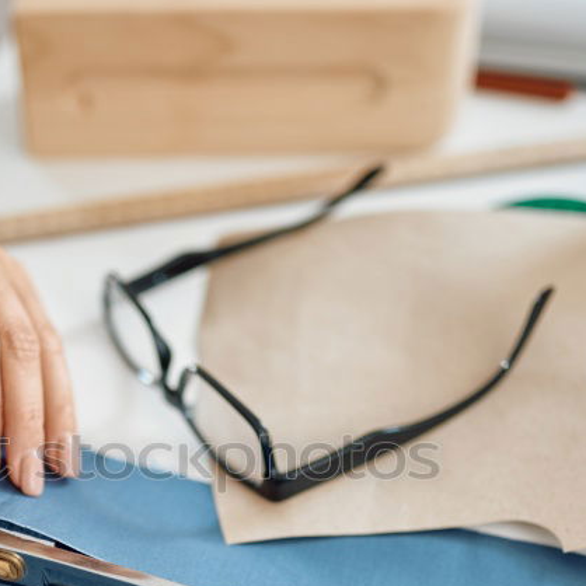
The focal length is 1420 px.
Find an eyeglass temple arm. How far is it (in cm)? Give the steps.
Position in the image: (405, 431)
Endpoints: (276, 498), (554, 290)
Size in pixels = √((554 - 276)² + (498 - 290)²) = 347 px
True size ≈ 11.8 cm
Depth = focal length · true size / size in pixels = 1420 · 11.8 / 347 = 48.3 cm
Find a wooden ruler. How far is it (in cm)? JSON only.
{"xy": [281, 187], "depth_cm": 62.1}
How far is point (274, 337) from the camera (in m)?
0.541
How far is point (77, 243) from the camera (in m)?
0.602
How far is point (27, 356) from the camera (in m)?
0.480
